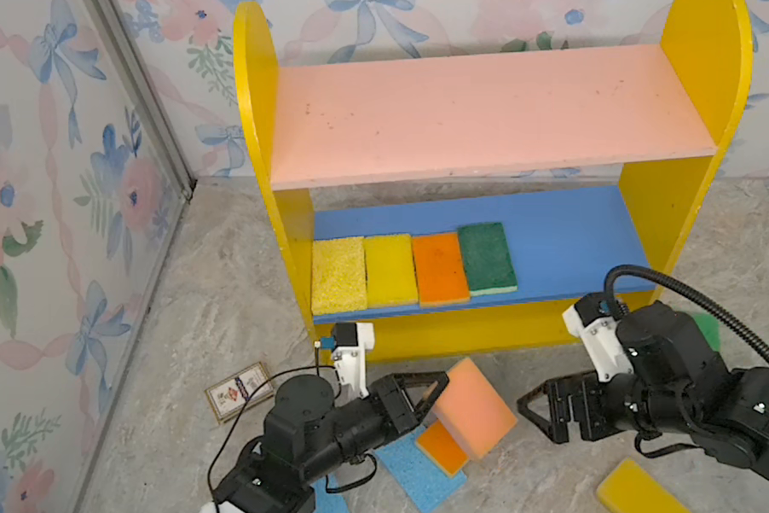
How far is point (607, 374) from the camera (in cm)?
66.5
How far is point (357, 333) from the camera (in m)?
0.743
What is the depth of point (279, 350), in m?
1.006
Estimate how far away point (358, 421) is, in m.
0.690
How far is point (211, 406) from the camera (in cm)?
92.3
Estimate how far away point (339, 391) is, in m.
0.723
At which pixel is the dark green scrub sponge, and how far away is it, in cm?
(488, 271), 89.8 cm
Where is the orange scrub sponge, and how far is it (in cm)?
(440, 268), 90.8 cm
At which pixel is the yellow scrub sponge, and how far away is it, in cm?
(390, 268), 90.1 cm
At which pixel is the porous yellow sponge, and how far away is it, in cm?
(338, 265), 90.8 cm
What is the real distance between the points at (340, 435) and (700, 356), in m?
0.370
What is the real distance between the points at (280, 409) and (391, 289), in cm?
29.9
